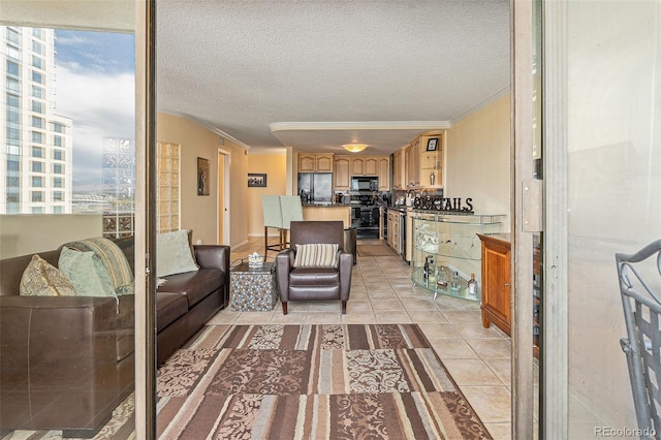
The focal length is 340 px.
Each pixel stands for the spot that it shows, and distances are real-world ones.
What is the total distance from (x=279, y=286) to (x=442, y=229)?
6.30 feet

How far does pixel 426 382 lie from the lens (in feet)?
7.45

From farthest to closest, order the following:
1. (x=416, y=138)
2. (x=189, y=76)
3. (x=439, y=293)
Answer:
(x=416, y=138) > (x=439, y=293) > (x=189, y=76)

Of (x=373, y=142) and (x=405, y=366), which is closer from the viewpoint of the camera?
(x=405, y=366)

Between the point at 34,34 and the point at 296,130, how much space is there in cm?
463

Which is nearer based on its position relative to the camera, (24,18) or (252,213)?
(24,18)

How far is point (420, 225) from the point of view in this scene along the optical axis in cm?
436

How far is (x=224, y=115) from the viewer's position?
17.4 ft

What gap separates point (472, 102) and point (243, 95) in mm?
2956

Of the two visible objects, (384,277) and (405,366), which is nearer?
(405,366)

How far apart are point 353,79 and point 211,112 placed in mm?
2511

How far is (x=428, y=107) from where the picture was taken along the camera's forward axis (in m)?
4.81

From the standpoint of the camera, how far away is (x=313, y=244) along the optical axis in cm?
420

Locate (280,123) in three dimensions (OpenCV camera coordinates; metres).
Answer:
(-0.85, -1.65, 5.87)

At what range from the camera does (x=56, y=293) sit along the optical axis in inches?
62.7

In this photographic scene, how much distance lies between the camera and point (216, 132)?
260 inches

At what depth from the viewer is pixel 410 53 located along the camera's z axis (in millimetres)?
2975

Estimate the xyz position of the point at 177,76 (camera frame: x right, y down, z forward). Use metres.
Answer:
(-1.62, -1.51, 3.63)

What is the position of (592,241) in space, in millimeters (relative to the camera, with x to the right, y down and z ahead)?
(789, 64, 1038)

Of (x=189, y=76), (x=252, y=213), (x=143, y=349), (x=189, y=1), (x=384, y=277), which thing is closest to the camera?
(x=143, y=349)

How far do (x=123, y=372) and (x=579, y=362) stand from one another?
1516mm

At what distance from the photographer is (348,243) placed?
620 cm

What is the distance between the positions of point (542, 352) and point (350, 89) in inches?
139
